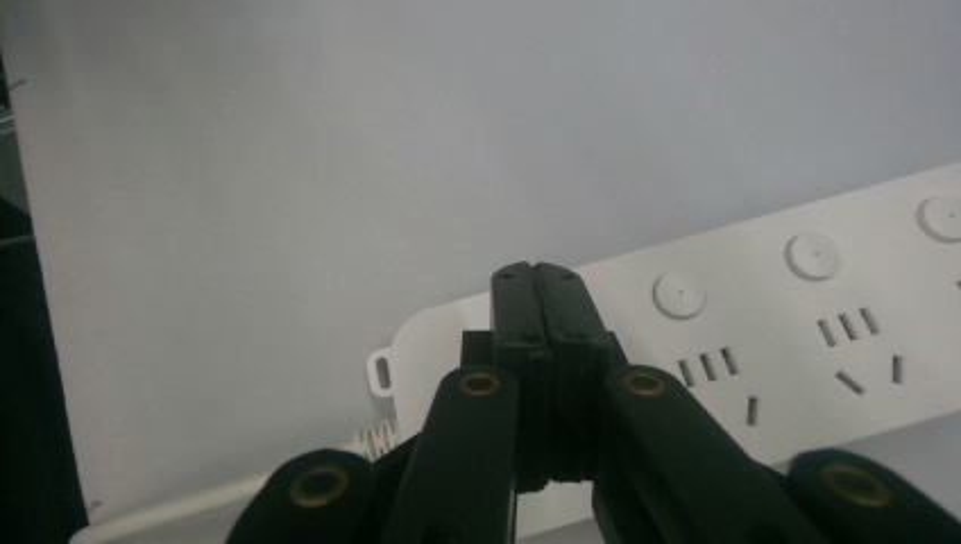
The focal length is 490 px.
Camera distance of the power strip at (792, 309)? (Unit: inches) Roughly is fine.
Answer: 5 in
